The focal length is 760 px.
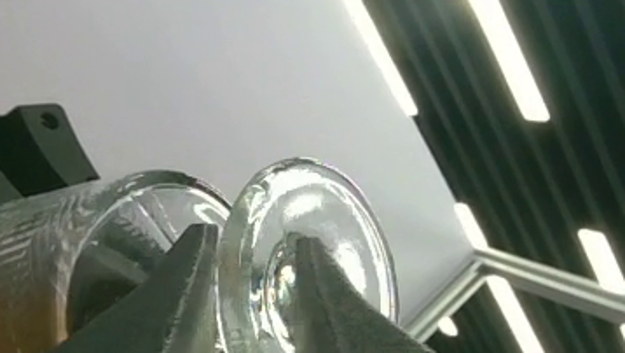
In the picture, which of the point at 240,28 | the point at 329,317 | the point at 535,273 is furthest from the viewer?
the point at 535,273

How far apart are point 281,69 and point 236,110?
7.9 cm

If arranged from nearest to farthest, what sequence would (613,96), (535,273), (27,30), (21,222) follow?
(21,222), (27,30), (535,273), (613,96)

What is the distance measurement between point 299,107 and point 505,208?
2373 mm

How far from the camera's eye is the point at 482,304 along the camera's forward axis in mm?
4102

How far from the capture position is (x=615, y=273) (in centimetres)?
284.3

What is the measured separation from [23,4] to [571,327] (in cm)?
322.2

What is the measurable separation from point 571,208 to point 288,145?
2.121 m

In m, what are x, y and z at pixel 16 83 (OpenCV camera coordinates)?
(-0.316, -0.100, 0.776)

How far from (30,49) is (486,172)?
255.8 centimetres

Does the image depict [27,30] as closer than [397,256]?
Yes

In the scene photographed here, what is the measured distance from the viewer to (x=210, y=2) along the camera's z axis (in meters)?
0.870

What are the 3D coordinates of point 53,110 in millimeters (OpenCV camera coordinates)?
(-100, -25, 282)

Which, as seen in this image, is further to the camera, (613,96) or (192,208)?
(613,96)

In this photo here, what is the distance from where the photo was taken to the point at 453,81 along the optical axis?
2947 millimetres

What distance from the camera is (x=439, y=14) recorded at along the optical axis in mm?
2797

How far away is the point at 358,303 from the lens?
0.341 ft

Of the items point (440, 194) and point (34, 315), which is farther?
point (440, 194)

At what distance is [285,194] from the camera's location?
0.478ft

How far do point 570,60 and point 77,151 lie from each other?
2337mm

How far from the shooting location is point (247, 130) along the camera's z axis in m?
0.919

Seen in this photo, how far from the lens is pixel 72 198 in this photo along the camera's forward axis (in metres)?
0.179

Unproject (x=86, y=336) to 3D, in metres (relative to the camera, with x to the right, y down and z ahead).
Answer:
(-0.027, 0.019, 0.090)
